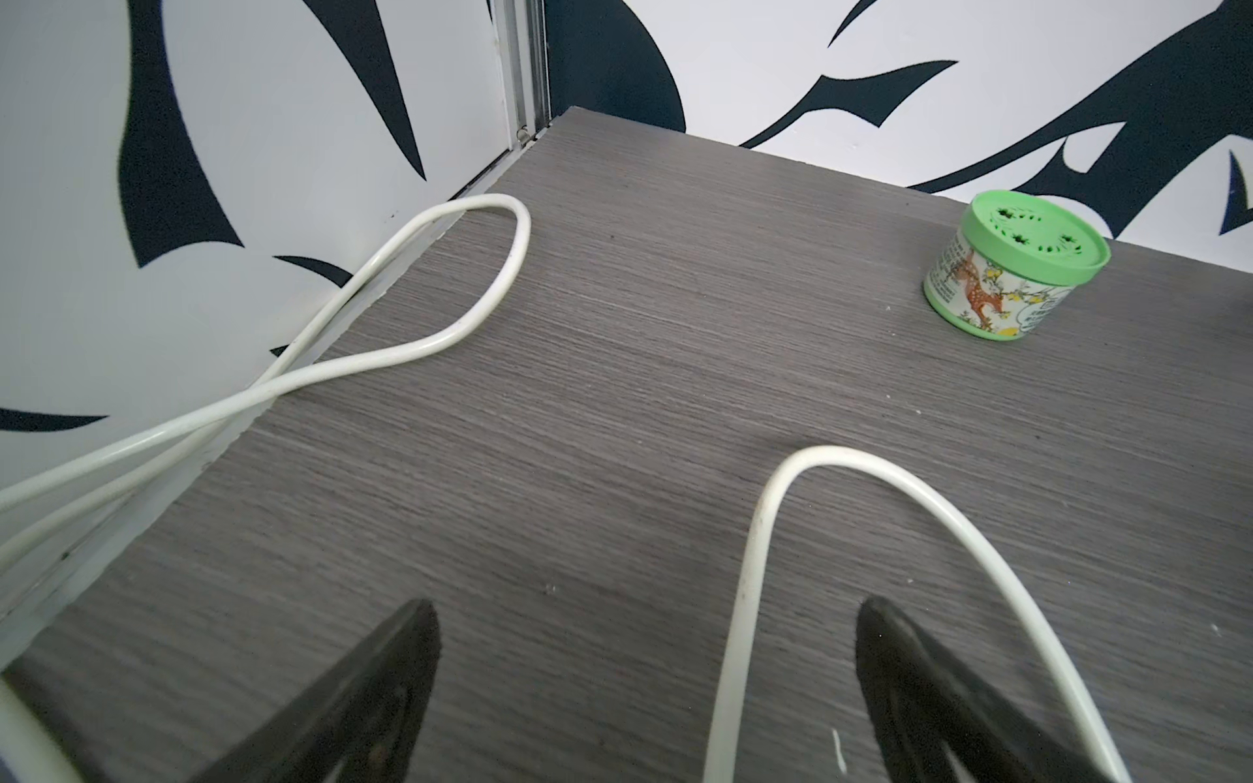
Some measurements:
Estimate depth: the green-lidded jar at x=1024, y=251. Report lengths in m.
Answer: 0.220 m.
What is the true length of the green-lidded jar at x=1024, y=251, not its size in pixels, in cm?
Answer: 8.3 cm.
